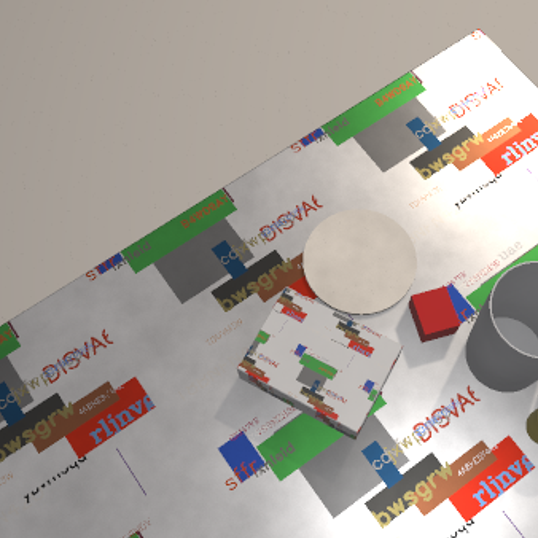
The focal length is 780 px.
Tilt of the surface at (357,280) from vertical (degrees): 90
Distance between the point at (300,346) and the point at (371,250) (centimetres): 12.4
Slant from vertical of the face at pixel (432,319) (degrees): 90
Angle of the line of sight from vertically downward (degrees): 23
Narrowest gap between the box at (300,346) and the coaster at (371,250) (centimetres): 1.2
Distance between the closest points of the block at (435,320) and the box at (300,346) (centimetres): 2.4
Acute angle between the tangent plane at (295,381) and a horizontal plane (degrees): 0
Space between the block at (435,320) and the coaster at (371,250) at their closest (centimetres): 0.8
